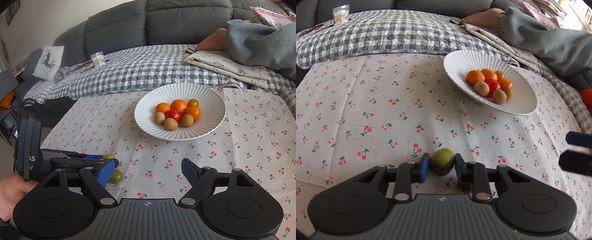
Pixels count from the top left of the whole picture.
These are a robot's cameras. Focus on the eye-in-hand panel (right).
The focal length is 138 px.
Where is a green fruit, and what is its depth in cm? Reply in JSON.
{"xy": [442, 164], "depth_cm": 13.8}
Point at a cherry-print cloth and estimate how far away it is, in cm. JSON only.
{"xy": [388, 120], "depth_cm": 19.1}
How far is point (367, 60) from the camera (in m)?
0.271
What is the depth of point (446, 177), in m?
0.158
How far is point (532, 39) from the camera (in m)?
0.381
